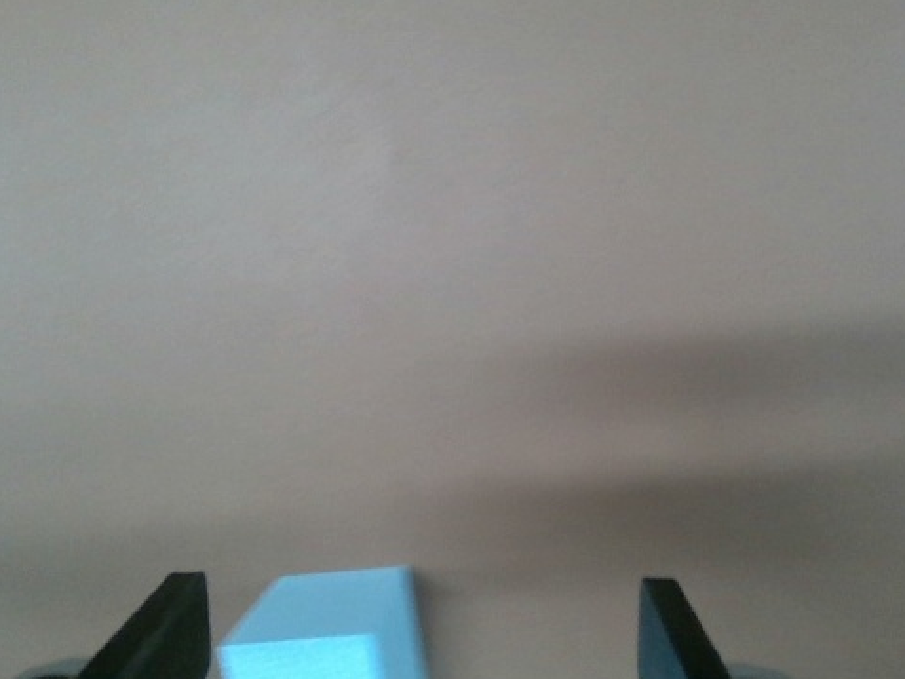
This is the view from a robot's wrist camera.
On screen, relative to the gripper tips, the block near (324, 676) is lower.
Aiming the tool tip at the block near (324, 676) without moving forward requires 4.6 centimetres to the left and 8.2 centimetres down.
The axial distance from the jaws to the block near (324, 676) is 10.0 centimetres.
